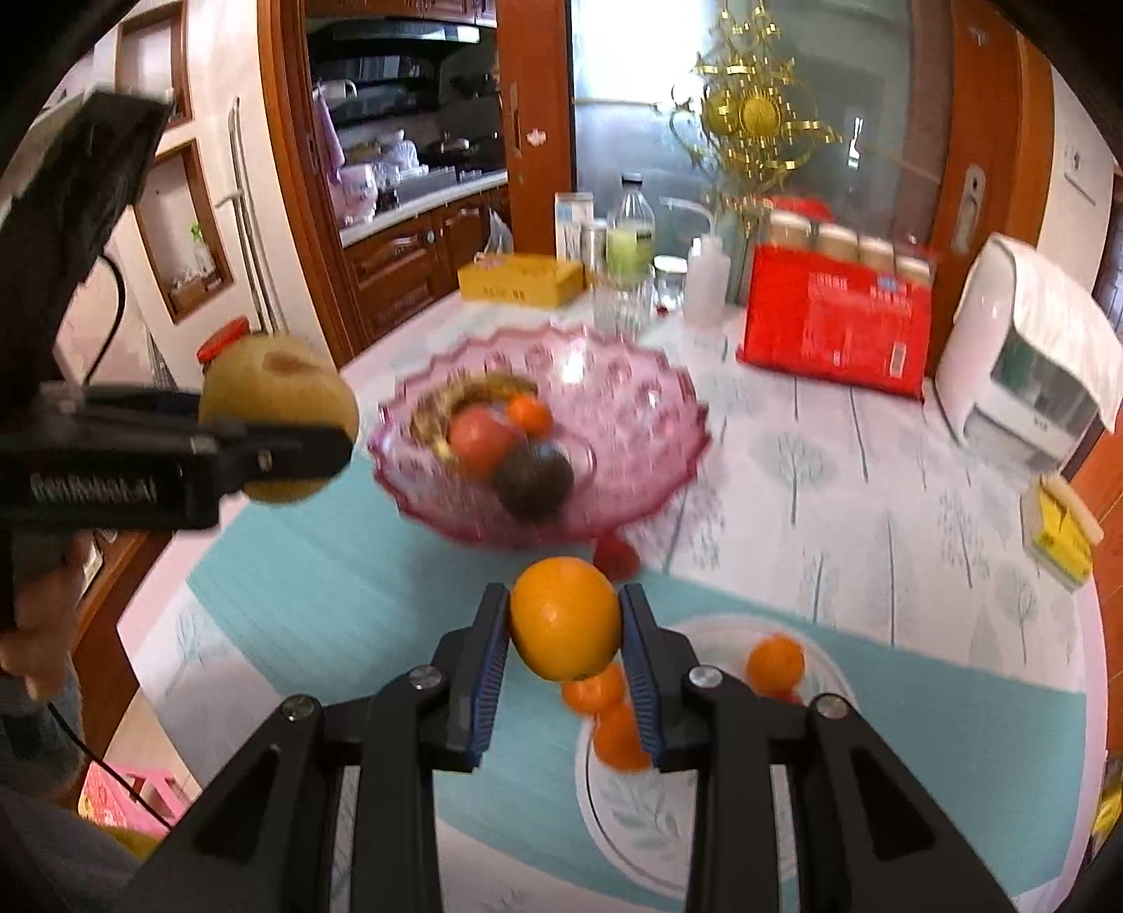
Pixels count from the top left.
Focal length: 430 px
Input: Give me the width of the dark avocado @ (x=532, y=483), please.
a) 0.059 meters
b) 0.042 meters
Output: a
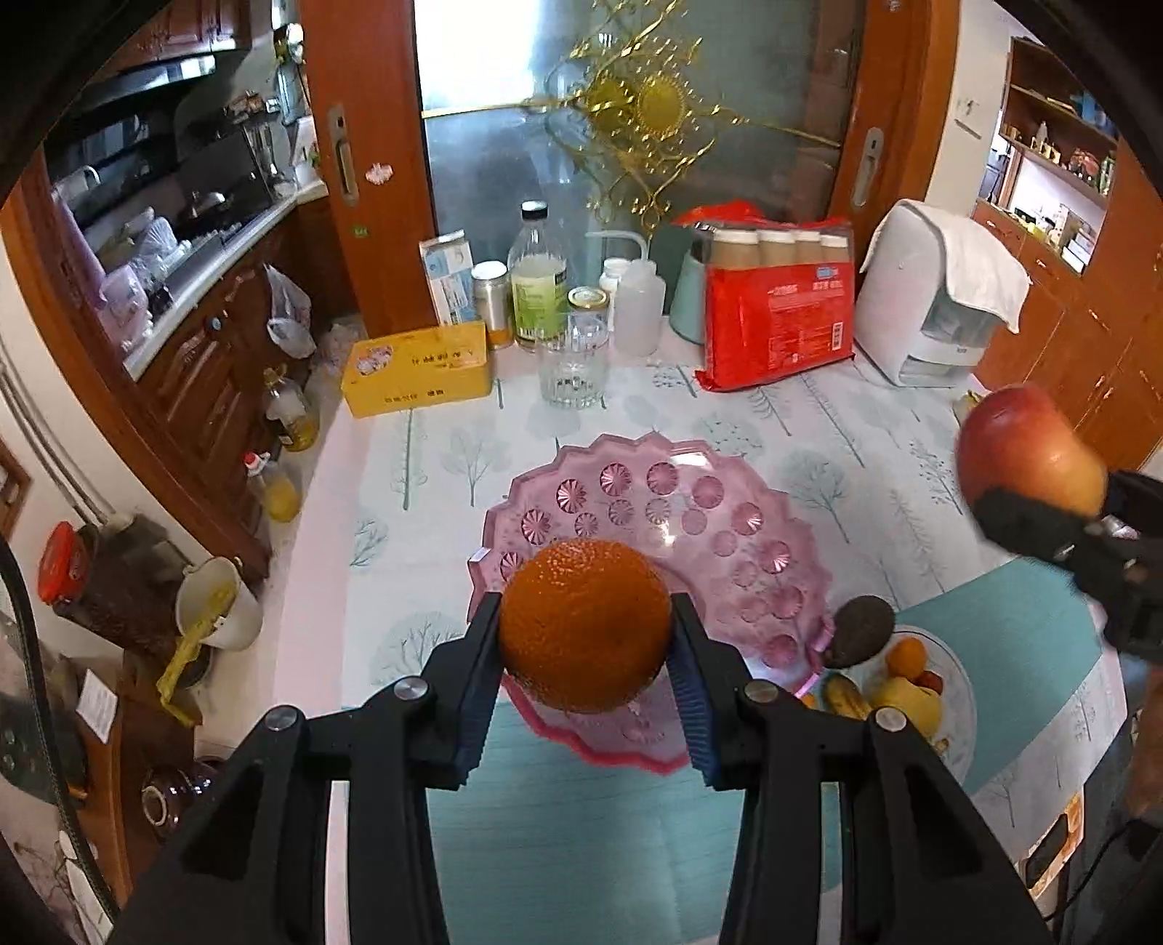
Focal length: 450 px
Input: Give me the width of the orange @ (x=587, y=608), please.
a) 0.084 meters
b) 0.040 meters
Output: b
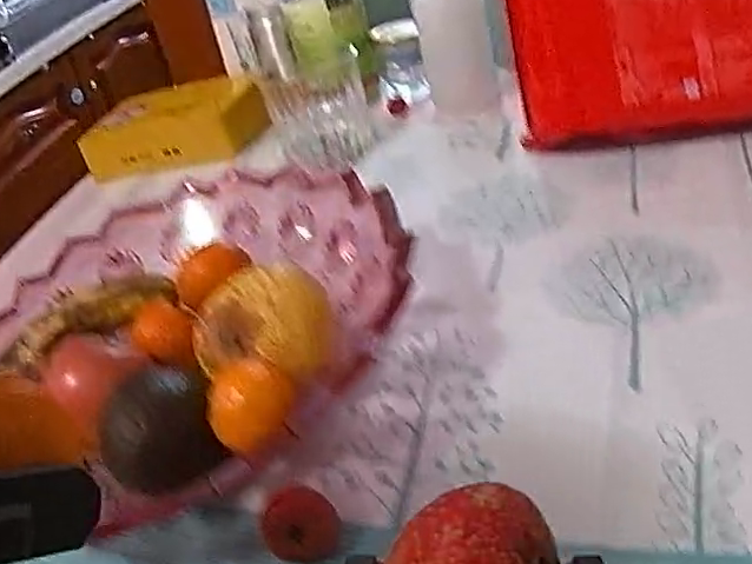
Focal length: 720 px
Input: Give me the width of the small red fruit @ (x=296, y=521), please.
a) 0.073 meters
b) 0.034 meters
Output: b
